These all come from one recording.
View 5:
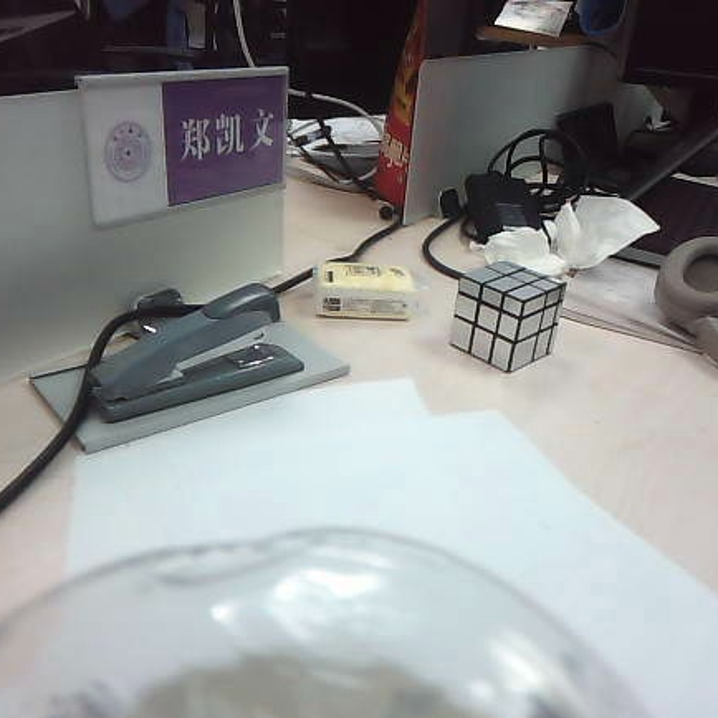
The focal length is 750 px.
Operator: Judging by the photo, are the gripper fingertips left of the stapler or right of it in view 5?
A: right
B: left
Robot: A
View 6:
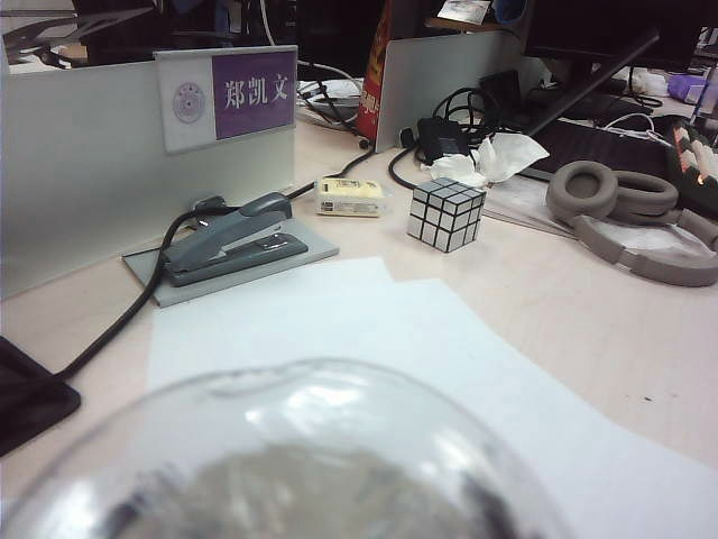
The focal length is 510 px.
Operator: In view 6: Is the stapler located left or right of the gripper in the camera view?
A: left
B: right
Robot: A
